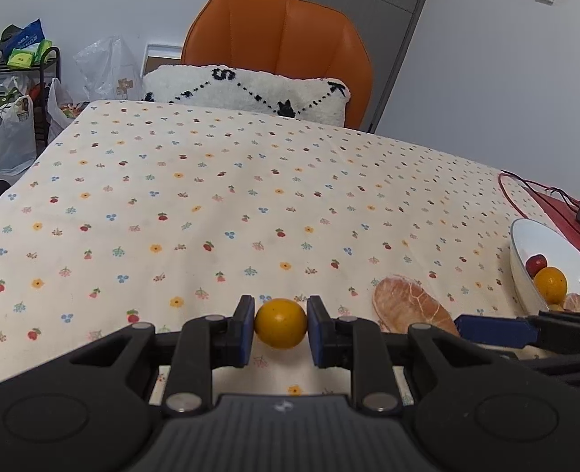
Say the depth of the point at (134,366). A rough figure will do.
Answer: 0.07 m.
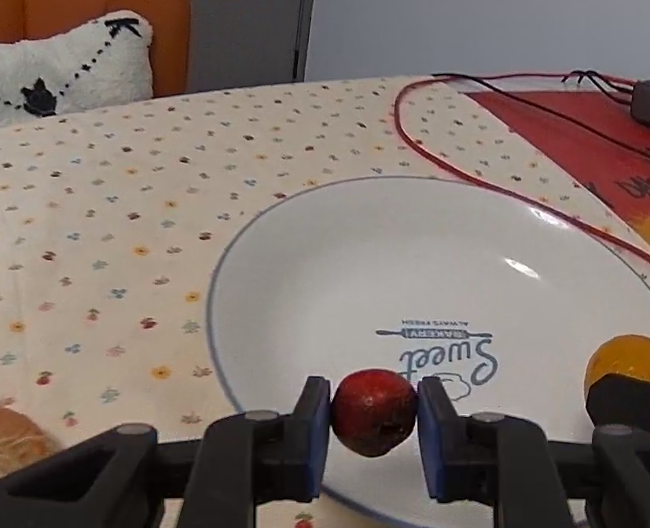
Say the depth of the point at (330,327). A rough figure will do.
Answer: 0.26 m.
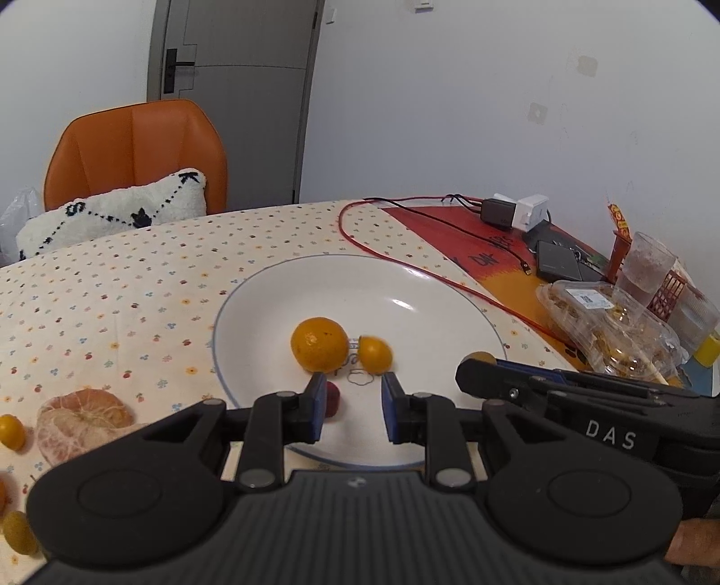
Say the depth of the point at (457,67). A rough figure will do.
Answer: 0.83 m.
